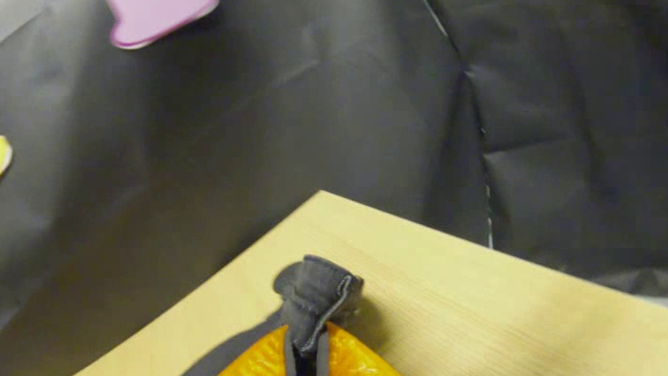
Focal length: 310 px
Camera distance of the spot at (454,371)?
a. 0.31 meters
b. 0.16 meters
b.
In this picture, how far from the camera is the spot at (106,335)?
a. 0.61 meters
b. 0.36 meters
b.
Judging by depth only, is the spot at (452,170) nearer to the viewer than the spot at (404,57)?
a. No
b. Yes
a.
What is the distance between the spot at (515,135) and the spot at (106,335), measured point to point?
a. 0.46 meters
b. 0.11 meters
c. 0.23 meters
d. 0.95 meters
d.
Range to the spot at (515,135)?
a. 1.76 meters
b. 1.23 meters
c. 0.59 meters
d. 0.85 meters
c.
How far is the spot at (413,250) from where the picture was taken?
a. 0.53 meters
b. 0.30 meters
b.
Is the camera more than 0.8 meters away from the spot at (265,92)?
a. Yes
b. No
b.
